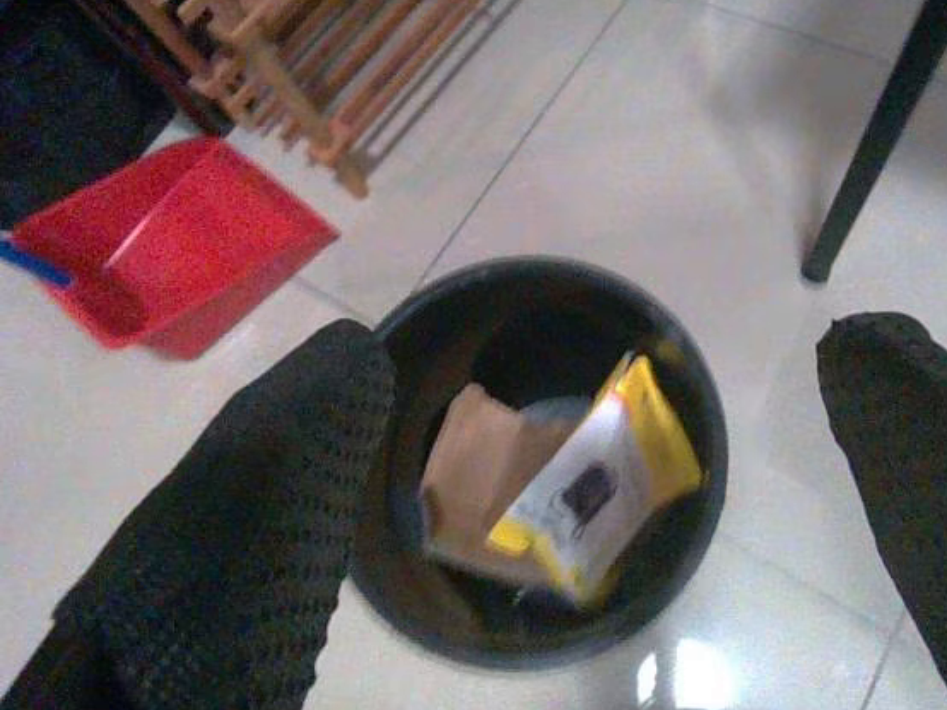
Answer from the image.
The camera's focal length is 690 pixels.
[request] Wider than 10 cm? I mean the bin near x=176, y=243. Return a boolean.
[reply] True
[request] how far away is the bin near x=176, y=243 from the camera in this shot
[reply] I'd say 80.5 cm.
